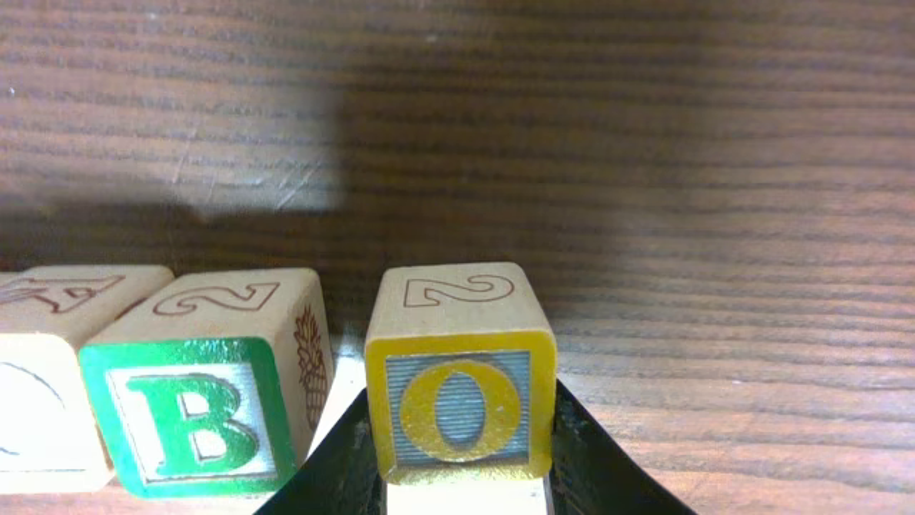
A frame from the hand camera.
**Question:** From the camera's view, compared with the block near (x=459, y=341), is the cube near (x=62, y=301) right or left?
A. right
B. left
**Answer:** B. left

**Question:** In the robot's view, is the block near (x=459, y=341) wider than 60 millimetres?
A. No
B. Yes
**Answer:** A. No

